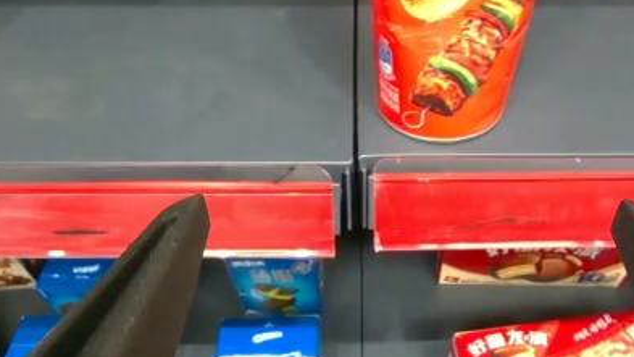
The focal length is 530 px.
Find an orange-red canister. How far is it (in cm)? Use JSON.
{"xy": [452, 37], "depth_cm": 21.5}
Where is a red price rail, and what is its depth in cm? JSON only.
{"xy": [105, 218], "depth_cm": 25.5}
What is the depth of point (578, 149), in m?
0.26
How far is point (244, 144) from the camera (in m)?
0.27
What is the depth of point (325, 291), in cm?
64.3
